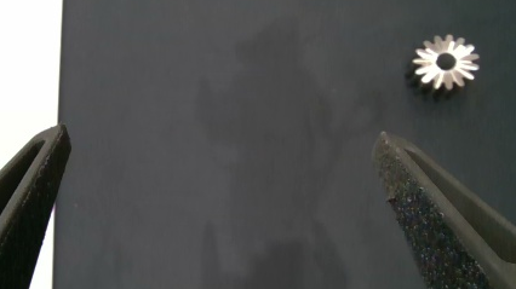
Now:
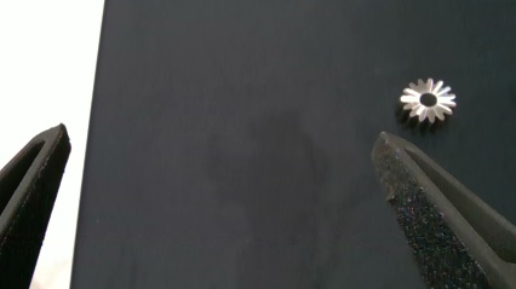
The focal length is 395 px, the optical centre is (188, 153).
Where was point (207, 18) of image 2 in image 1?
out of view
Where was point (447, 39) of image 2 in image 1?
out of view
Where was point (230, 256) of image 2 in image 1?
[221, 243]
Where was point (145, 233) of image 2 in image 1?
[128, 219]
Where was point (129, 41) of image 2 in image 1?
out of view
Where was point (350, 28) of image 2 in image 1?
out of view
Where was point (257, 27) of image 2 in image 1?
out of view
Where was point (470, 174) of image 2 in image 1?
[488, 147]
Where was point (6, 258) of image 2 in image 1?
on the gripper
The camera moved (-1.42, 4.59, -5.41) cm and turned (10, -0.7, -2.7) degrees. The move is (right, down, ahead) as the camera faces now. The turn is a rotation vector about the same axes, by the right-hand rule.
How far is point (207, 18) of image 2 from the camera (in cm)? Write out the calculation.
In image 1: out of view, so can't triangulate
Depth ≈ 54.4 cm
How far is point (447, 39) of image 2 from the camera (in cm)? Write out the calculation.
In image 1: out of view, so can't triangulate
Depth ≈ 45.1 cm
